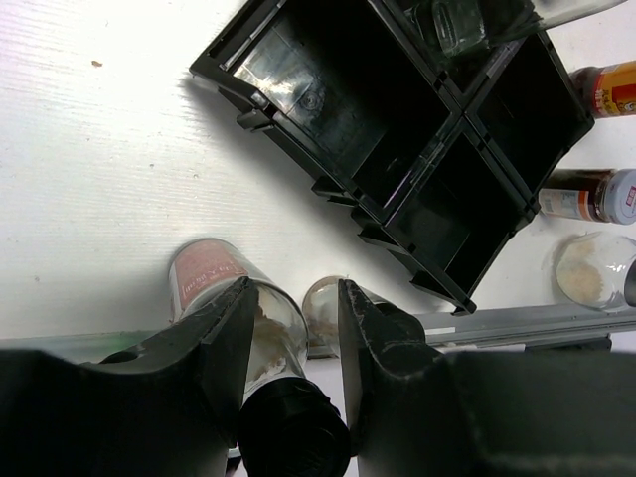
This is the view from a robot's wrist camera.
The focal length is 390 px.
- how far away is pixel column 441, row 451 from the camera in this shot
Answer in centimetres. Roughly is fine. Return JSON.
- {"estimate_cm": 4}
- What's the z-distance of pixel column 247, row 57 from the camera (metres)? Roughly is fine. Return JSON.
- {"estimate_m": 0.32}
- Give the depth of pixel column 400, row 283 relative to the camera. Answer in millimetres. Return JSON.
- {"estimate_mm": 427}
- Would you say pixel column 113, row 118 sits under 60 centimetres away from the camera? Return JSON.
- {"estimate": true}
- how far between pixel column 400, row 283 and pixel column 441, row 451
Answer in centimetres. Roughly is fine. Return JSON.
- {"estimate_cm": 39}
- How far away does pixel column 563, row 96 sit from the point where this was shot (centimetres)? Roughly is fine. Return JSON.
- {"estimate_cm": 39}
